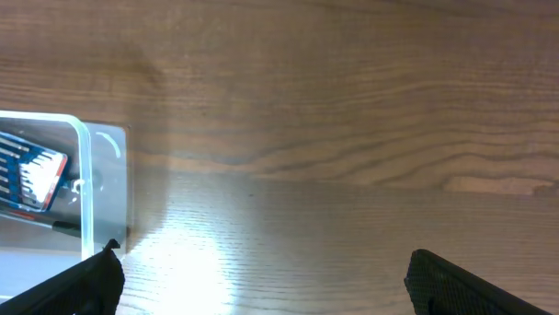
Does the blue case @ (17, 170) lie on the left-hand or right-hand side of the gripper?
left

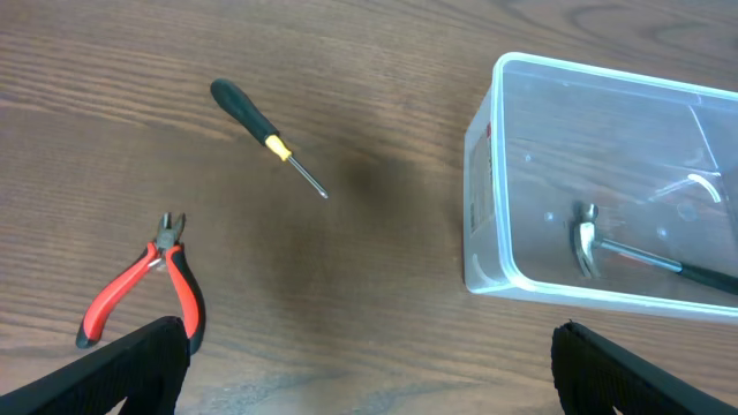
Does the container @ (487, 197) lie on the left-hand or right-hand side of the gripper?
right

